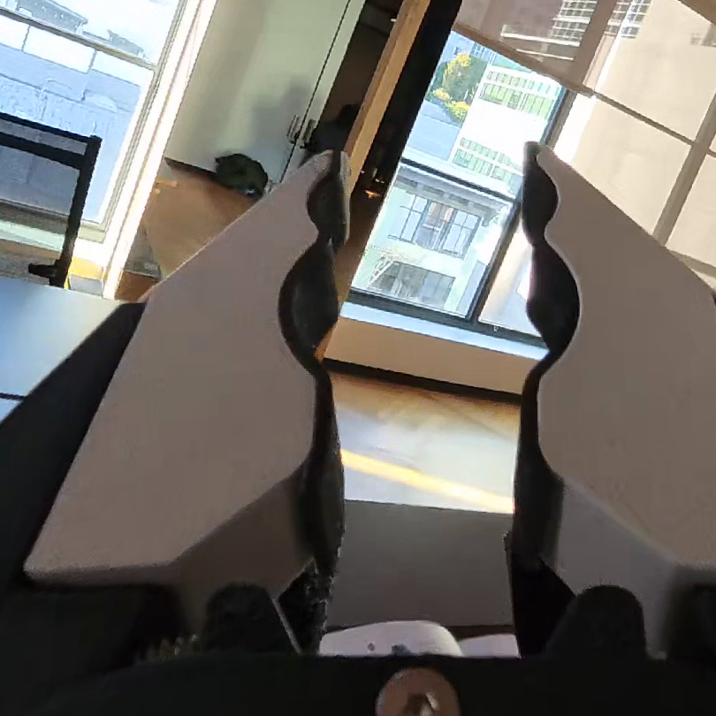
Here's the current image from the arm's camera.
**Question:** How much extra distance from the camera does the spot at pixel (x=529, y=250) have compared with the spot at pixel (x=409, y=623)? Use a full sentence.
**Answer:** The camera's distance to the spot at pixel (x=529, y=250) is greater than its distance to the spot at pixel (x=409, y=623) by 3.77 m.

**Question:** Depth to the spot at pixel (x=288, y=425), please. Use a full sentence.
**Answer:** Looking through the camera, the spot at pixel (x=288, y=425) is about 0.08 m away.

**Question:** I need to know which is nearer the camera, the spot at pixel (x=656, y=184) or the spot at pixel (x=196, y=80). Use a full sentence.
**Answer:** Looking at the spot at pixel (x=656, y=184) and the spot at pixel (x=196, y=80), the camera sits closer to the spot at pixel (x=196, y=80).

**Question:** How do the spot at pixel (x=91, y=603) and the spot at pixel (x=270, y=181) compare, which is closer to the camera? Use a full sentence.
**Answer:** Comparing how far the spot at pixel (x=91, y=603) and the spot at pixel (x=270, y=181) are from the camera, the nearer is the spot at pixel (x=91, y=603).

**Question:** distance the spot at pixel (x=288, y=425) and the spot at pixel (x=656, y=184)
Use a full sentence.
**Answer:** The distance separating the spot at pixel (x=288, y=425) and the spot at pixel (x=656, y=184) is roughly 4.94 m.

